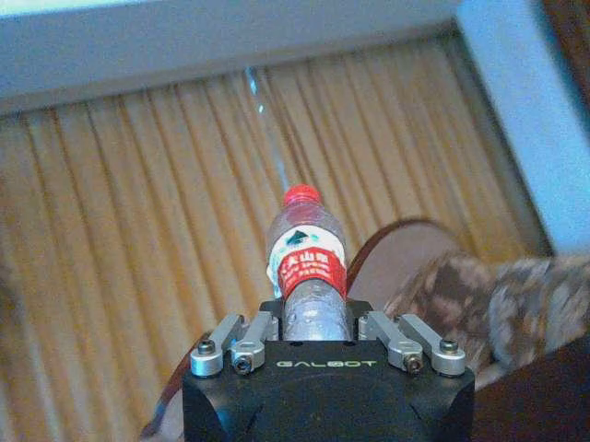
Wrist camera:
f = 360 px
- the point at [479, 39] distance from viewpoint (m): 2.270
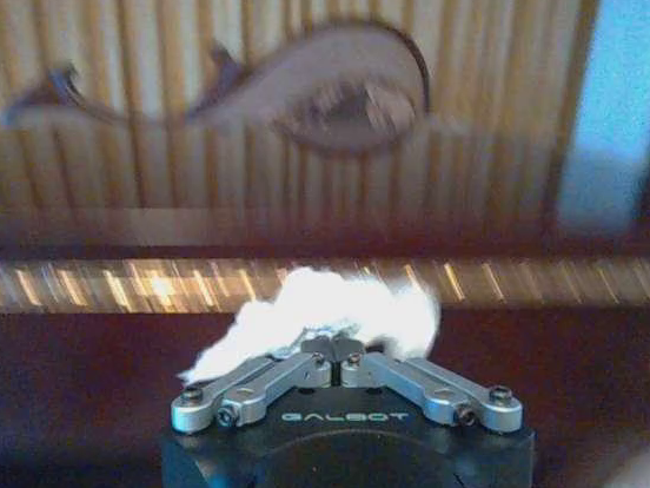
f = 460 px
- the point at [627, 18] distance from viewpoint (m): 1.758
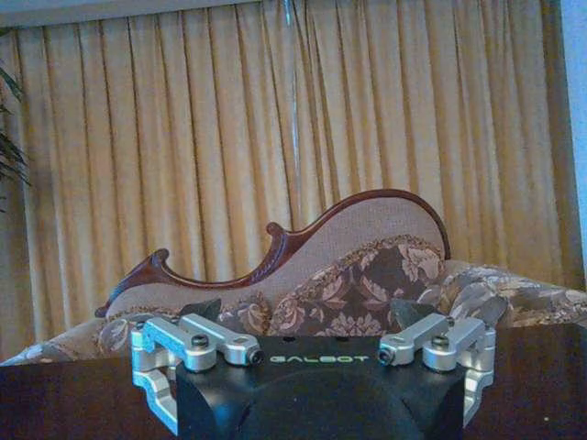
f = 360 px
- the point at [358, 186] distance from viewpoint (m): 2.261
